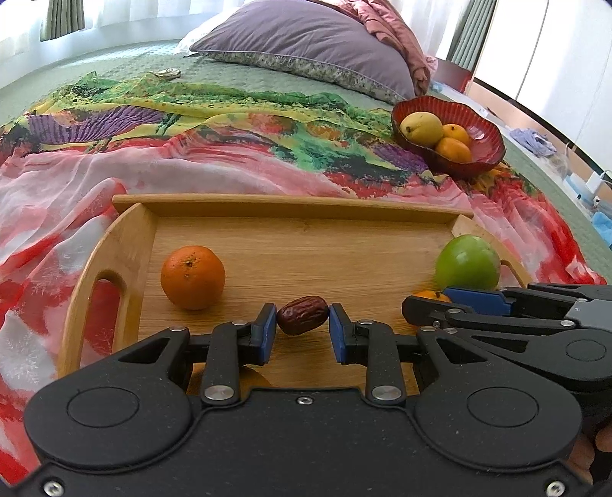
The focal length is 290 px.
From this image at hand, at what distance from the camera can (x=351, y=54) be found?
63.2cm

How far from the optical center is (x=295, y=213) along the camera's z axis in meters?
0.241

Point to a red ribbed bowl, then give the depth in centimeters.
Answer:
[486,130], 42.6 centimeters

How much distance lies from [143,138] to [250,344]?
322 millimetres

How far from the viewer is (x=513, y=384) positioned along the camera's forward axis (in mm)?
52

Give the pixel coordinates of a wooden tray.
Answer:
(291,205)

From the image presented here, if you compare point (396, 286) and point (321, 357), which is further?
point (396, 286)

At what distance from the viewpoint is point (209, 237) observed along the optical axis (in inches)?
8.25

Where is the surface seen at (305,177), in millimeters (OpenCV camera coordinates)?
(0, -68, 305)

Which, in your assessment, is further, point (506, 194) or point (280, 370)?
point (506, 194)

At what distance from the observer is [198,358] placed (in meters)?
0.093

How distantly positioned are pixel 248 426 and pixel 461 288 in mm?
175

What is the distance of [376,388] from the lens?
0.061 m

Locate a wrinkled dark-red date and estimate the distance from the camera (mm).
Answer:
[302,315], 141 mm

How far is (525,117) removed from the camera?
36.03 inches

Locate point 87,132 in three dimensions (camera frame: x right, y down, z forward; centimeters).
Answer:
(-31.1, -15.4, 29.8)

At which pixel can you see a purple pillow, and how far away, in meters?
(306, 46), 0.635 meters

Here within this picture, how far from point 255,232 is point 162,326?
104 mm

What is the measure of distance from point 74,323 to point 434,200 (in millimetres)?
374

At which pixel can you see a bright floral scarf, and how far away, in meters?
[230,153], 0.309 meters

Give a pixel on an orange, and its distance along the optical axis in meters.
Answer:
[192,277], 0.151 meters

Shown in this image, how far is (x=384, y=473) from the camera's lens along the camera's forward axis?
0.036m

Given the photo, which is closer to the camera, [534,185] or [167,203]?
[167,203]
